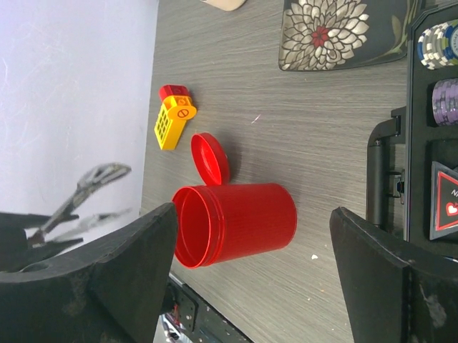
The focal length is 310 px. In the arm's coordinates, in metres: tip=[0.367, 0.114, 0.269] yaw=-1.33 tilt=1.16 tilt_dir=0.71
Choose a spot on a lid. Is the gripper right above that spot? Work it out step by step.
Lid: pixel (202, 139)
Spot straight below the gripper: (409, 206)
Gap right in the image ~ -0.366 m
Gap up in the image ~ 0.118 m
Image right, in the arm's axes = (cos(yaw), sin(yaw)) = (cos(-1.33), sin(-1.33)) = (0.238, -0.971)
Image up, in the arm's axes = (-sin(yaw), cos(yaw)) = (0.971, 0.238)
Move = gap right * image right + gap up * image up = -0.366 * (0.238, -0.971) + 0.118 * (0.971, 0.238) = (0.027, 0.383) m
Target = tip + move = (0.367, 0.114) + (0.027, 0.383) = (0.394, 0.497) m
Length of the move = sqrt(0.027**2 + 0.383**2) = 0.384 m
Lined up (within 0.02 m)? 0.384 >= 0.02, so no
